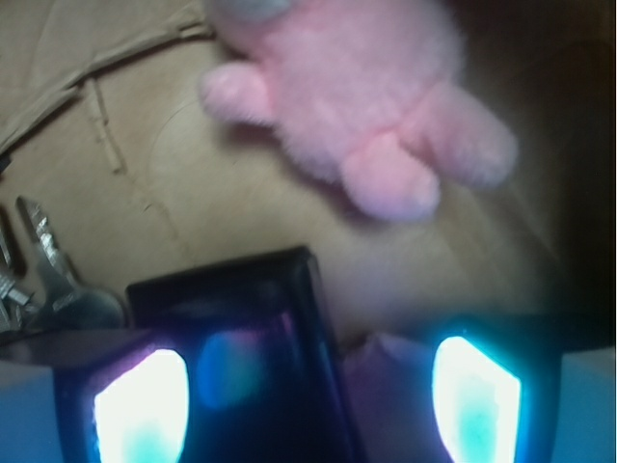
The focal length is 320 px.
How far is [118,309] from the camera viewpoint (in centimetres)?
8.3

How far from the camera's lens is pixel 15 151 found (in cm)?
8.3

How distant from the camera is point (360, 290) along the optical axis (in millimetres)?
84

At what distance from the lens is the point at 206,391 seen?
0.204 feet

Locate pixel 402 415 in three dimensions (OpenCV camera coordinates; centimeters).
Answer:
(2.9, 4.7, 8.1)

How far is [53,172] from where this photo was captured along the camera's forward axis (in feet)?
0.274

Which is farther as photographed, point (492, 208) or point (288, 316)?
point (492, 208)

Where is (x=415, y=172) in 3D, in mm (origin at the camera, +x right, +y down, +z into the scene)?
(23, -12, 60)

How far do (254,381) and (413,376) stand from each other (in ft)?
0.147

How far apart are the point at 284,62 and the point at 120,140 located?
0.167ft

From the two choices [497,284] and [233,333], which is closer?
[233,333]

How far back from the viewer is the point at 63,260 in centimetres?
8.4

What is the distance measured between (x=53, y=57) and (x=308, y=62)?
7.6 cm

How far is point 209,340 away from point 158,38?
8.0cm

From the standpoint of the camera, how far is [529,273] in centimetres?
8.0

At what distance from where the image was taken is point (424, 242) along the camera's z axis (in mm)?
84

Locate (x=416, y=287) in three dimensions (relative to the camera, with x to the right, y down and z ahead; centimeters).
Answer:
(3.3, 1.4, 8.4)

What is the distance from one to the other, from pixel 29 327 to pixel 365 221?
98 mm

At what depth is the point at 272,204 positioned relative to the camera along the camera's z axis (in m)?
0.084

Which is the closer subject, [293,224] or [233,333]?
[233,333]
